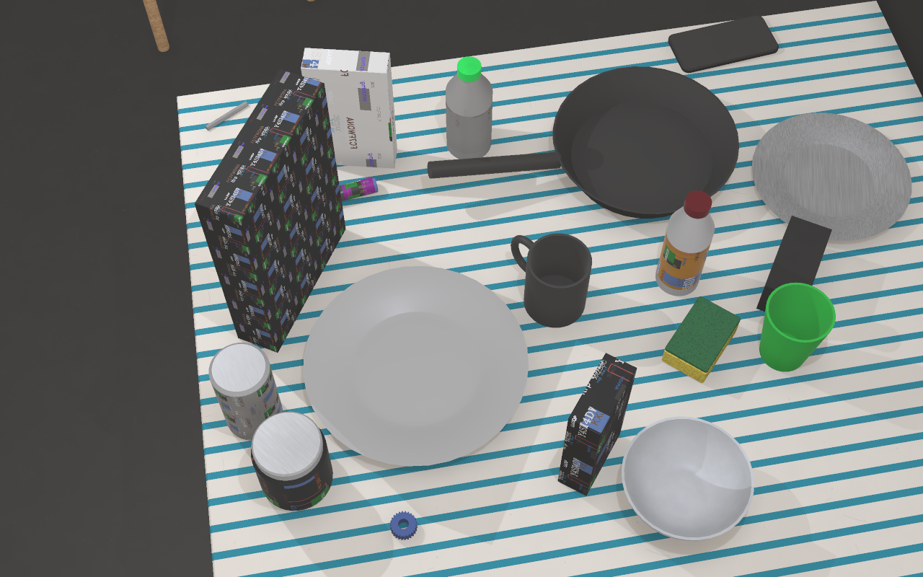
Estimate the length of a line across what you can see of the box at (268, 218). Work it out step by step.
True size ≈ 24.1 cm
Endpoints: (225, 298), (327, 111)
Size in the image = √((327 − 225)² + (298 − 111)²) = 213 px
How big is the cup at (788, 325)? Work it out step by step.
True size ≈ 10.5 cm
Endpoints: (761, 357), (820, 289)
Size in the image = √((820 − 761)² + (357 − 289)²) = 90 px
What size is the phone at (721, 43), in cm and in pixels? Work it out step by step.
True size ≈ 14.5 cm
Endpoints: (674, 55), (771, 32)
Size in the image = √((771 − 674)² + (55 − 32)²) = 100 px
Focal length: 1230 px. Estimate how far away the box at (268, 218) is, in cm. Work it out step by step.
Depth = focal length × true size / size in the image = 1230 × 24.1 / 213 = 139.2 cm
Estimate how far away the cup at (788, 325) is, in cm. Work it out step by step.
Depth = focal length × true size / size in the image = 1230 × 10.5 / 90 = 143.5 cm
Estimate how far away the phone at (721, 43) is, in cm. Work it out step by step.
Depth = focal length × true size / size in the image = 1230 × 14.5 / 100 = 178.3 cm
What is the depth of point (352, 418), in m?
1.42
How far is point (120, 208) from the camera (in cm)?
271.6
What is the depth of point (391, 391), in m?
1.45
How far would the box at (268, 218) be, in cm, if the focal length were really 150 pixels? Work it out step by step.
Depth = focal length × true size / size in the image = 150 × 24.1 / 213 = 17.0 cm
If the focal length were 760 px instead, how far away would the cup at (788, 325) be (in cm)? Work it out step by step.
Depth = focal length × true size / size in the image = 760 × 10.5 / 90 = 88.7 cm
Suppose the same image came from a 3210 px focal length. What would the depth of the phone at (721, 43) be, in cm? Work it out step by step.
Depth = focal length × true size / size in the image = 3210 × 14.5 / 100 = 465.4 cm
